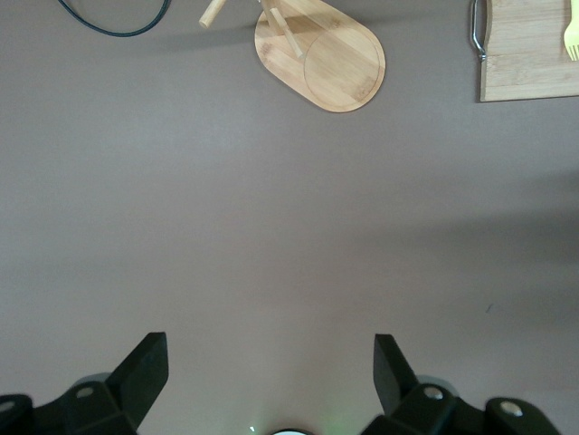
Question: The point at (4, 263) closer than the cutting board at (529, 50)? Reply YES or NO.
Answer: NO.

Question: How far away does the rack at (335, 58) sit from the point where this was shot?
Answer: About 0.553 m.

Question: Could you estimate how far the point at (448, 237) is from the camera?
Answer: About 0.610 m.

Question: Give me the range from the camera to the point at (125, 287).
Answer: About 0.666 m.

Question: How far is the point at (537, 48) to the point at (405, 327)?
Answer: About 0.501 m.

